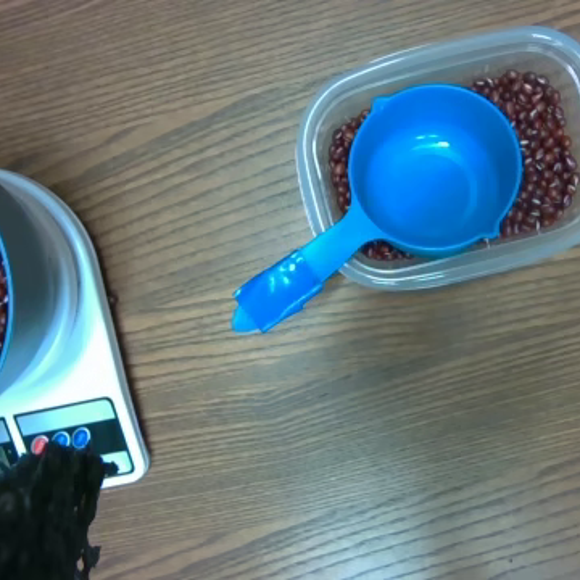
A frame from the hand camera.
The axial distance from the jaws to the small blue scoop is 24 cm.
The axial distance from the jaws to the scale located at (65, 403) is 20 cm.
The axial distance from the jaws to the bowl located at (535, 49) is 22 cm.
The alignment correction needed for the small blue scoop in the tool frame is 5 cm right and 1 cm up.
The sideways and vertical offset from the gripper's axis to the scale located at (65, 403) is 19 cm left and 14 cm down.
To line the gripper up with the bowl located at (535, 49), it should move 9 cm right and 7 cm up.
